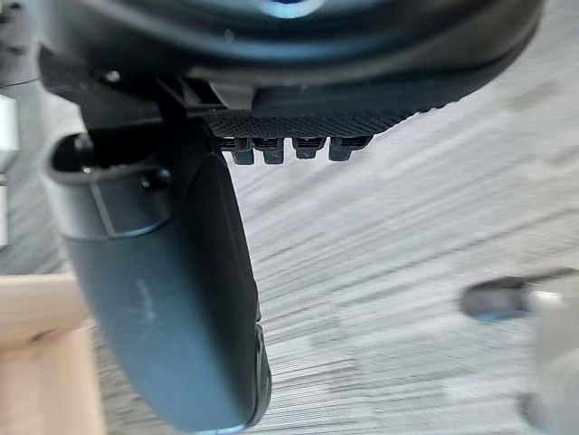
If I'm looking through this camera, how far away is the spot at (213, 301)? 6.2 centimeters
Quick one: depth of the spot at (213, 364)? 6.8 centimeters
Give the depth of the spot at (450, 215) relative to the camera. 55.0 centimeters
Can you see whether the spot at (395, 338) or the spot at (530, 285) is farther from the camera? the spot at (395, 338)
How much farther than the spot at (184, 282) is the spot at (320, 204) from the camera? 63.1 centimeters
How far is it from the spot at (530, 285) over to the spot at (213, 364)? 60.3 centimeters
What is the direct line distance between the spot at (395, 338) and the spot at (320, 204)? 34.3 centimeters
